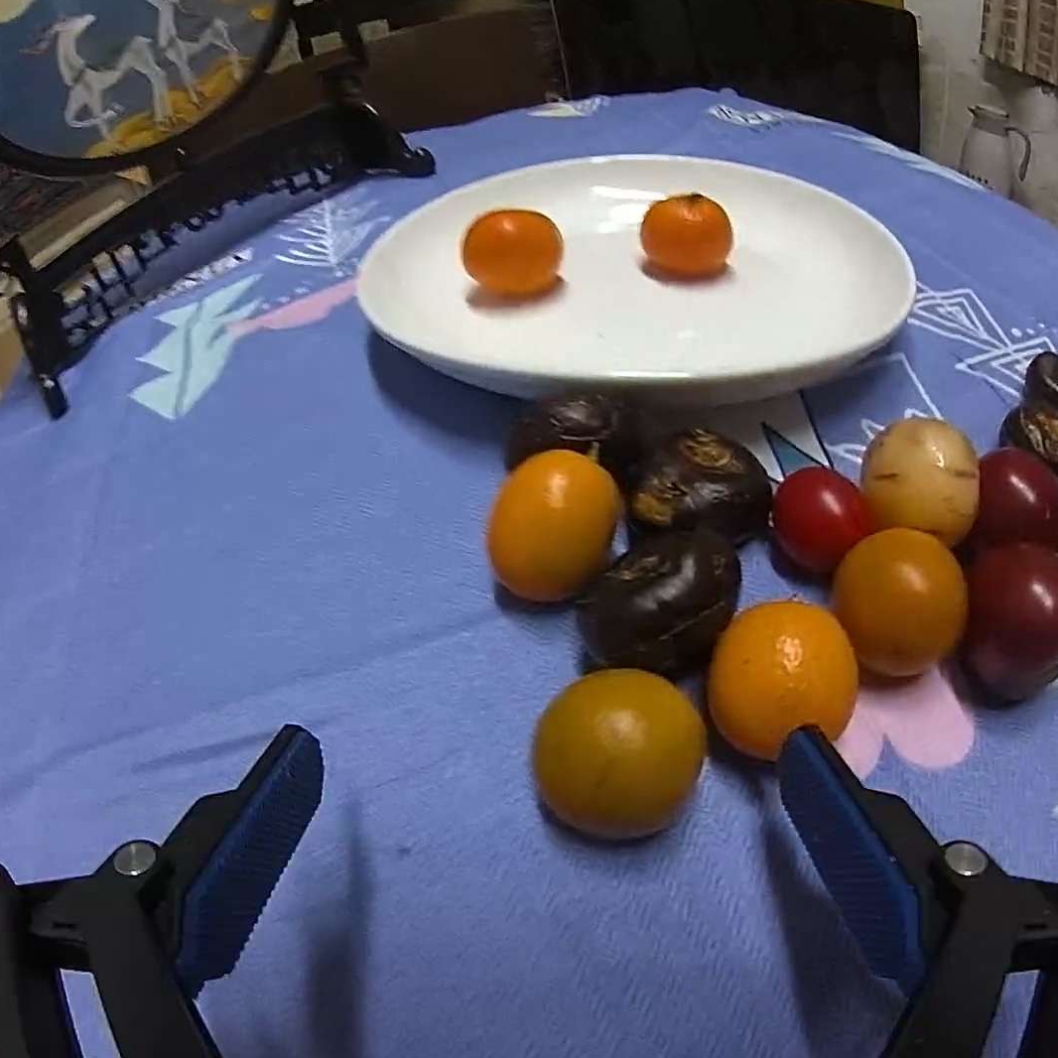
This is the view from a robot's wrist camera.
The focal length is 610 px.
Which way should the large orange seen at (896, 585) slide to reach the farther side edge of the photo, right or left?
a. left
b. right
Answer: a
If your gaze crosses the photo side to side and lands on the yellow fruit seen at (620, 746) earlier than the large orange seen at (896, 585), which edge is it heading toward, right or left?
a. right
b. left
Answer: a
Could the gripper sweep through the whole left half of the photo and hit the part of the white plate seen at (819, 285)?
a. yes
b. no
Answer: b
